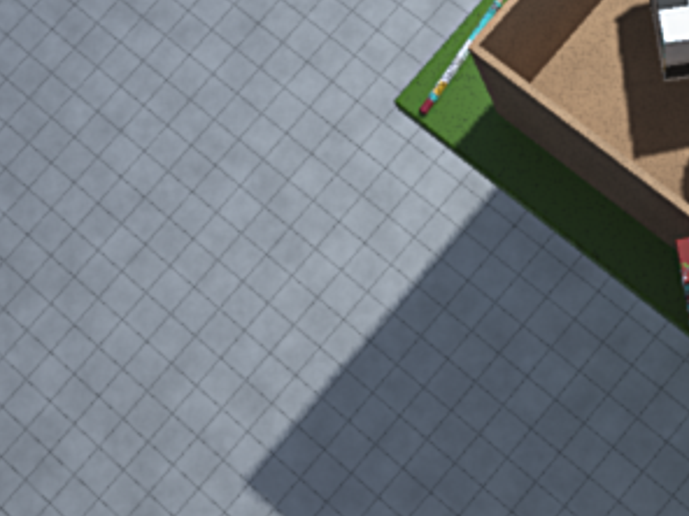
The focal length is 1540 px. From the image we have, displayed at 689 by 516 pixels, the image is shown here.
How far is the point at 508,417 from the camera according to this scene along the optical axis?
219.6cm

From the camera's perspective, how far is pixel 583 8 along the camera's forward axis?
146.9 cm

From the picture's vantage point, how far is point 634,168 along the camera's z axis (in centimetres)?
127.2

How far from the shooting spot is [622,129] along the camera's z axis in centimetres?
145.7

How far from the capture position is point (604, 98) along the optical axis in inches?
57.83
